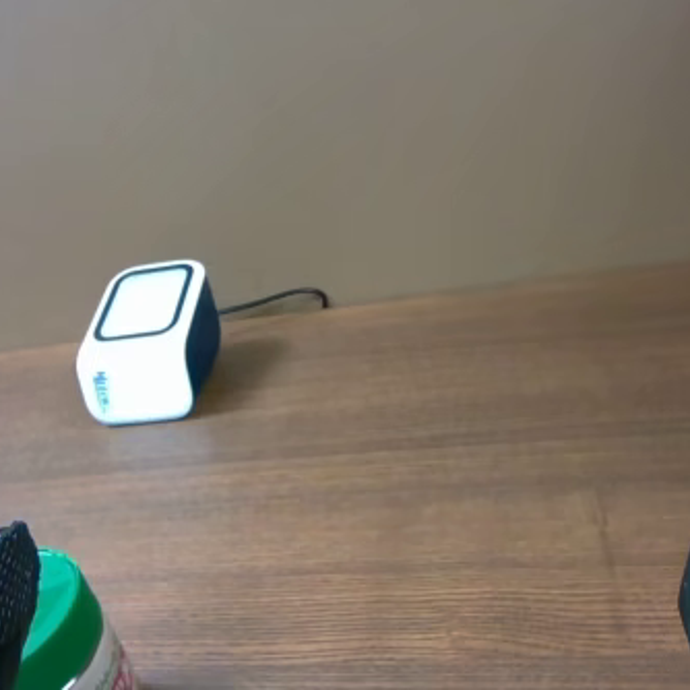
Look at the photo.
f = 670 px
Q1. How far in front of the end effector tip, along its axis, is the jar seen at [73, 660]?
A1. 8.7 centimeters.

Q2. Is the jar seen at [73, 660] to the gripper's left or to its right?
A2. Left.

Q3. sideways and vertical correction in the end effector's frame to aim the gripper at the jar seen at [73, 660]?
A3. Left 9.9 centimeters, then down 13.3 centimeters.

